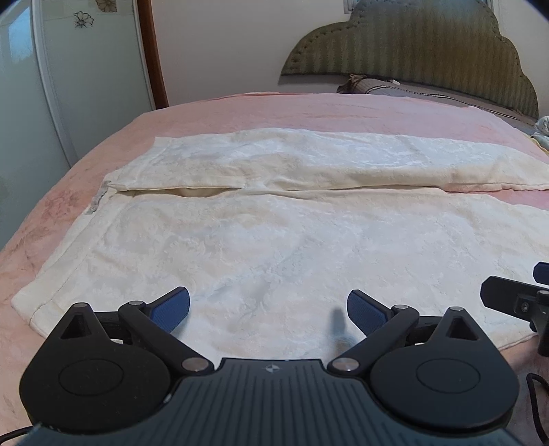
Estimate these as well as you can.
Query: Which is farther away in this picture, the surface at (336, 117) or the green padded headboard @ (412, 45)?
Result: That's the green padded headboard @ (412, 45).
Query: does the surface at (419, 196) sit closer to the lens than the pink bedspread @ (309, 110) does
Yes or no?
Result: Yes.
Query: Camera-to-surface at (463, 217) range? No need to be exact.
Result: About 23 cm from the camera.
Query: Please identify which of the surface at (392, 177) and the surface at (318, 342) is nearest the camera.
Result: Looks like the surface at (318, 342).
Query: Please report the distance between the lens and the surface at (212, 328). No need to be exact.
Result: Its depth is about 16 cm.
Query: What depth does the camera see the surface at (138, 94) at? No need to be exact.
Result: I'd say 115 cm.
Query: Between the surface at (212, 328) and the green padded headboard @ (412, 45), how far is it? No need to be exact.
Result: They're about 174 cm apart.
